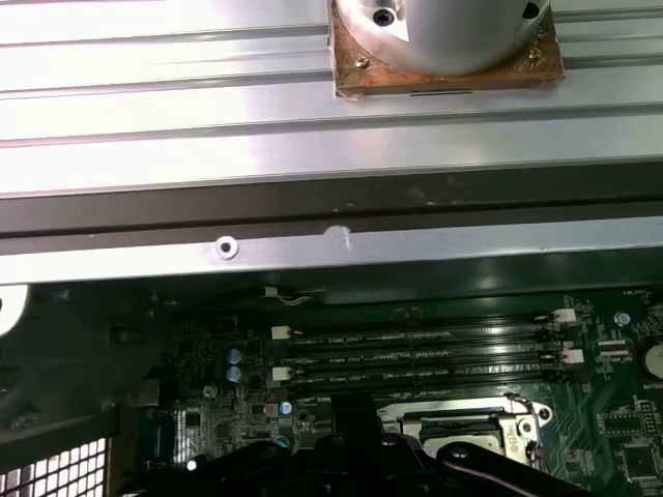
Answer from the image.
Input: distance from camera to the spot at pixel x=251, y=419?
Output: Its depth is about 21.6 cm.
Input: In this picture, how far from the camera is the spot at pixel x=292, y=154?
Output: About 27.8 cm from the camera.
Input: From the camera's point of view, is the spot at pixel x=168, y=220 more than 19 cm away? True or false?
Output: false
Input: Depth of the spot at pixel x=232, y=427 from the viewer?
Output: Close to 21.5 cm.
